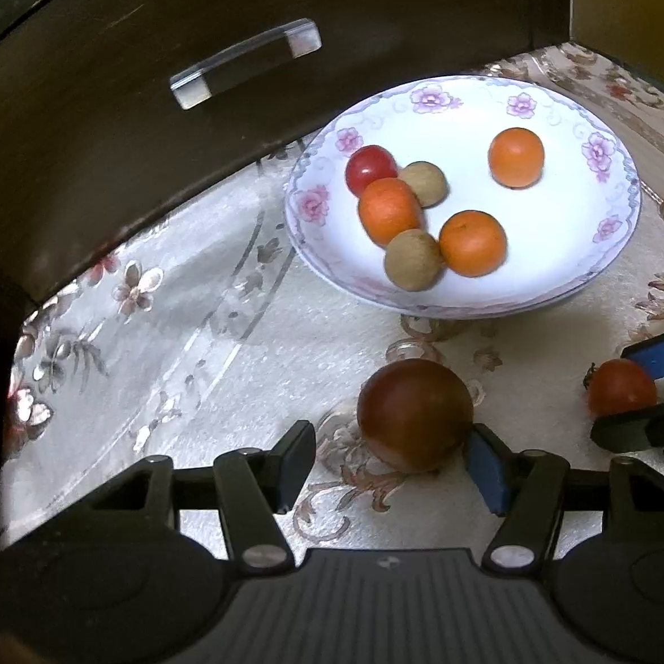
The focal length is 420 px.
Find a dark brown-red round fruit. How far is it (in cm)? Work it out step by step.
Position in the image: (413, 419)
Edge pixels: (373, 374), (454, 451)
Size in pixels = sqrt((454 - 373)^2 + (451 - 374)^2) = 112 px
Actual size ≈ 3.9 cm
Distance = focal length * actual size / size in pixels = 420 * 3.9 / 112 = 14.6 cm
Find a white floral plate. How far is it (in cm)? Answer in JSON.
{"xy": [570, 222], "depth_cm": 19.3}
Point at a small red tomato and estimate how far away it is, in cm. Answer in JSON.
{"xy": [370, 163], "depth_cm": 20.5}
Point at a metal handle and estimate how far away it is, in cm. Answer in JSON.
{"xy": [281, 43], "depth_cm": 19.0}
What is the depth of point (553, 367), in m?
0.170
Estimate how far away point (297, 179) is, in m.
0.210
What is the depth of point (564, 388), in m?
0.165
